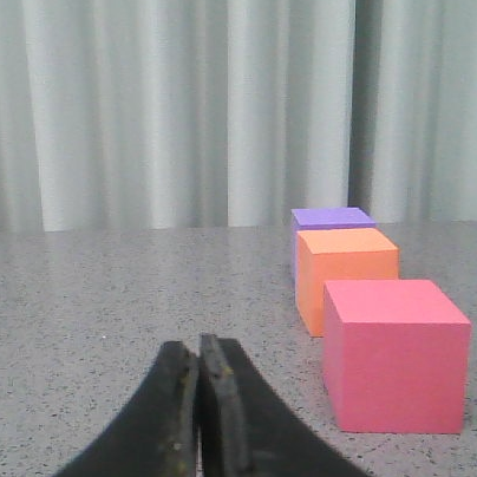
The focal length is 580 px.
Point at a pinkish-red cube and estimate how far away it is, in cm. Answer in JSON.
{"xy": [397, 334], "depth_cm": 27.8}
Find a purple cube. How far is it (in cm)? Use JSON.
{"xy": [307, 219], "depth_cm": 49.1}
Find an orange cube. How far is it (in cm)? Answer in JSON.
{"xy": [331, 254], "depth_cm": 38.9}
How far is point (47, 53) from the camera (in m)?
0.670
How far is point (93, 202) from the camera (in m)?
0.744
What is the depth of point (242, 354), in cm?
11.2
